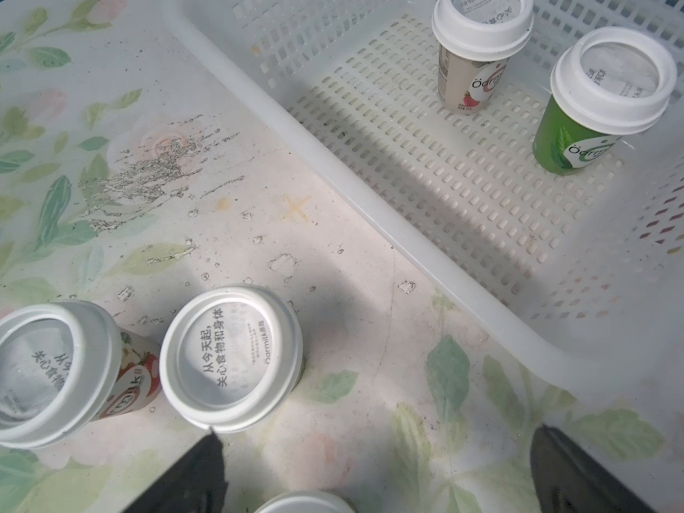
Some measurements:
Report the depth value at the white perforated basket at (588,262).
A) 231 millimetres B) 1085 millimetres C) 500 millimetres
A

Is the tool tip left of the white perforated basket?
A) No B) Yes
B

